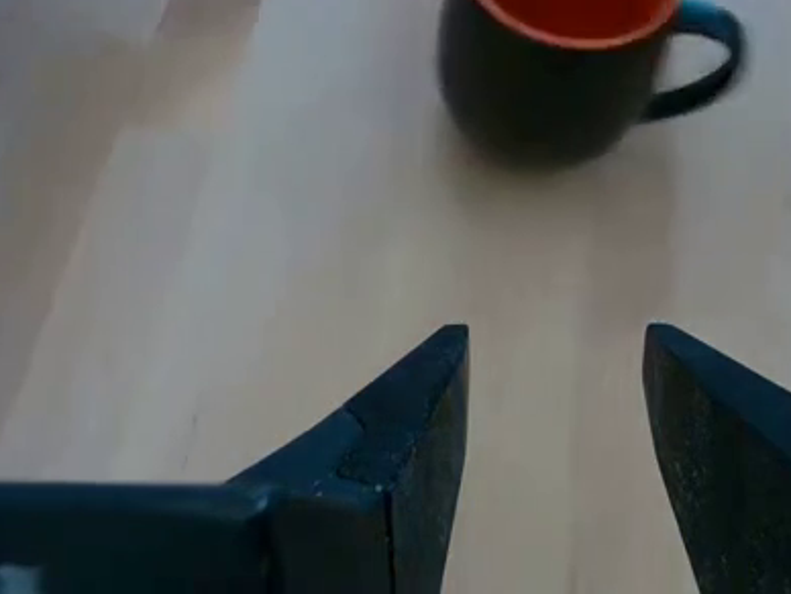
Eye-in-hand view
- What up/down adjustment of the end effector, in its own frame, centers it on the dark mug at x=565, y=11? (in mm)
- Up by 48 mm
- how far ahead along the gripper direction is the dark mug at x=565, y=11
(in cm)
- 22.7 cm
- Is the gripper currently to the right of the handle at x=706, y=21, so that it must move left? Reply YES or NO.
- NO
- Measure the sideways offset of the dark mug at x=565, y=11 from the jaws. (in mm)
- Right by 23 mm
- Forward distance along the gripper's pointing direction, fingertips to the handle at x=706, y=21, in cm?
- 20.0 cm
